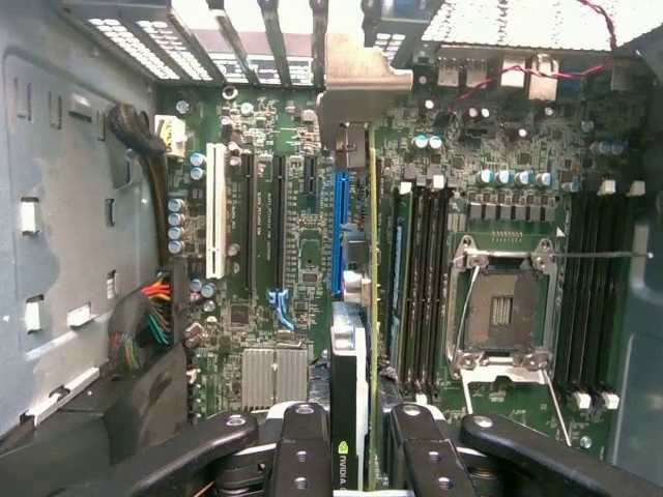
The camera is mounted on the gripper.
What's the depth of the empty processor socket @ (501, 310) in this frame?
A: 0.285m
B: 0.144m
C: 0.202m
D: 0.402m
A
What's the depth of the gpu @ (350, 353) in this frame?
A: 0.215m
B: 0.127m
B
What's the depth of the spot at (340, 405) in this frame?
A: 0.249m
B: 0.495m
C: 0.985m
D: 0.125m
D
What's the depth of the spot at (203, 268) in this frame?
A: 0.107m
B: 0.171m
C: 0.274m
C
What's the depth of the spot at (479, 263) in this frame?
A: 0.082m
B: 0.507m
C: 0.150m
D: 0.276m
D
